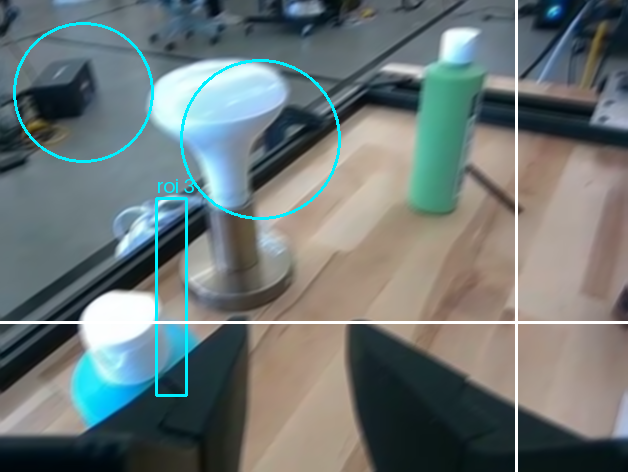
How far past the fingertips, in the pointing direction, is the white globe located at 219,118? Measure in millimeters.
208 millimetres

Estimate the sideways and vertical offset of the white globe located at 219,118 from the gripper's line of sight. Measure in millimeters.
33 millimetres to the left / 34 millimetres up

